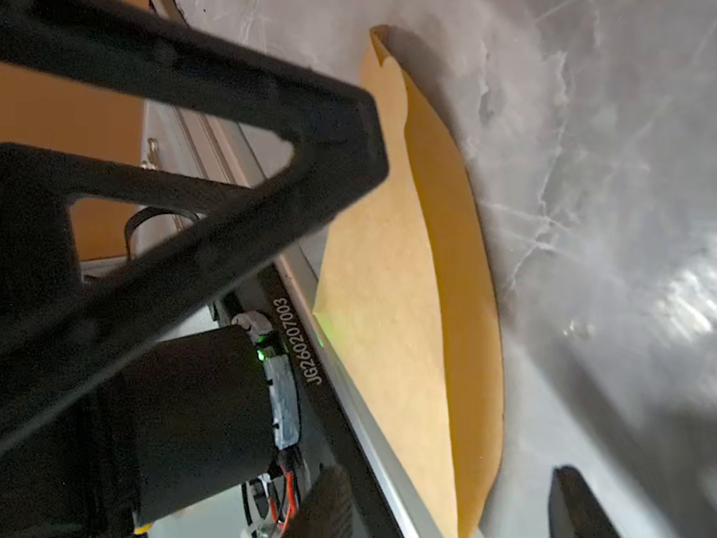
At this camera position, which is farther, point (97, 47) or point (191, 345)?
point (191, 345)

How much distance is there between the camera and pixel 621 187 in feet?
0.30

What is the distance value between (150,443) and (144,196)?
0.09 metres

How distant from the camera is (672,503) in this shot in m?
0.09

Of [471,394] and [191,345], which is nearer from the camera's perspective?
[471,394]

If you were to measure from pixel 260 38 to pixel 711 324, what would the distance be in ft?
0.71

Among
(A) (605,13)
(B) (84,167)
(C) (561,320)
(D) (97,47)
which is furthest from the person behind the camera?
(B) (84,167)

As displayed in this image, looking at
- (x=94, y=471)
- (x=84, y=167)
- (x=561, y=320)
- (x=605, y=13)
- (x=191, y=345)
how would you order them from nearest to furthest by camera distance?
(x=605, y=13) < (x=561, y=320) < (x=84, y=167) < (x=94, y=471) < (x=191, y=345)

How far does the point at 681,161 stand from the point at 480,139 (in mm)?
52

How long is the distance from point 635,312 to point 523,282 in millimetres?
29

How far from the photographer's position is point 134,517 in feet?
0.69

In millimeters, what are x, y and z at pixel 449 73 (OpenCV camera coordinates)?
(24, -49, 130)

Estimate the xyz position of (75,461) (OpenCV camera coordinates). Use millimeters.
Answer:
(-89, 57, 197)

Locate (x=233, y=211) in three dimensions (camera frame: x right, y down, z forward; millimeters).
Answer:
(-16, -8, 74)

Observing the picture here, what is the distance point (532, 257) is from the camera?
0.376ft

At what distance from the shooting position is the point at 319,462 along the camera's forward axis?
21.6cm

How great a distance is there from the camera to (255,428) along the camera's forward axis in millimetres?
222

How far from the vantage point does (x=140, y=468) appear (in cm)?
20.5

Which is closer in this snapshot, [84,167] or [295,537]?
[295,537]

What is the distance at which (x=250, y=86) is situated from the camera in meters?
0.08

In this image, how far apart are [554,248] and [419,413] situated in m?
0.06

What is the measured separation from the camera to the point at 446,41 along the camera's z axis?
12.9 cm

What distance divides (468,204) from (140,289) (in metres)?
0.08
